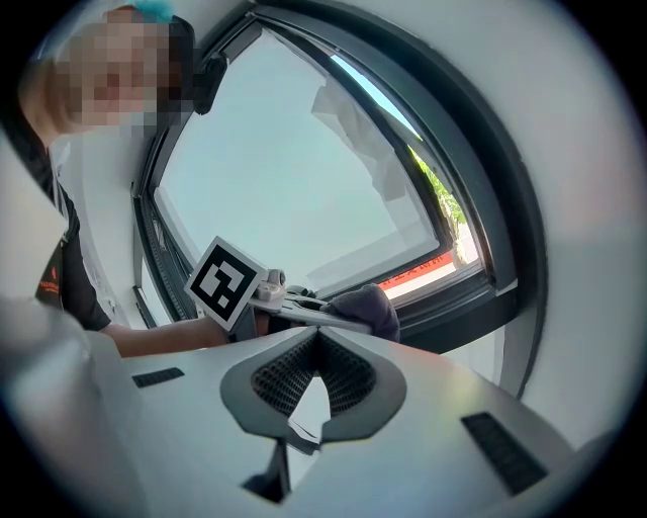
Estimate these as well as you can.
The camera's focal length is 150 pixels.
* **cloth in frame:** Yes
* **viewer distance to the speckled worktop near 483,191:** Not in this picture
